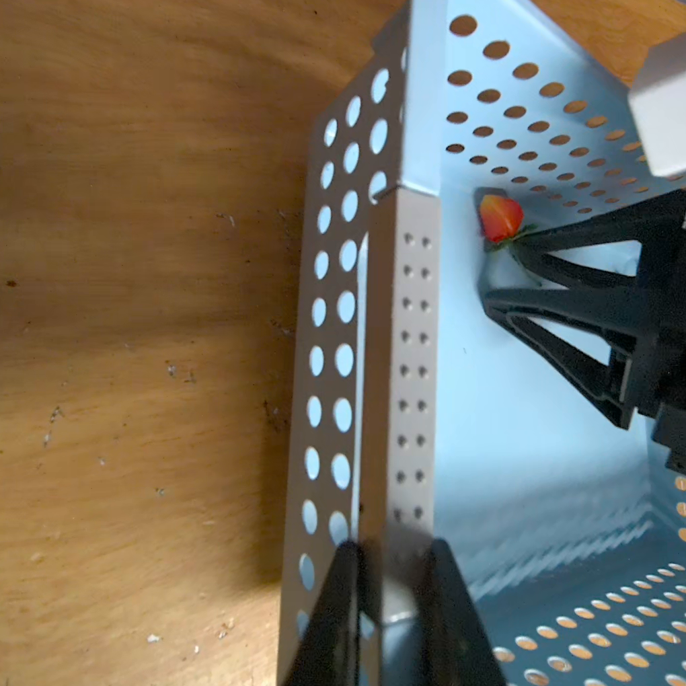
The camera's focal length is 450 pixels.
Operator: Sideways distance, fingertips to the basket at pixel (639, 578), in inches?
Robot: right by 5.5
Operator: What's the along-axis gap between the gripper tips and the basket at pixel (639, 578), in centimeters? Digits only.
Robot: 8.8
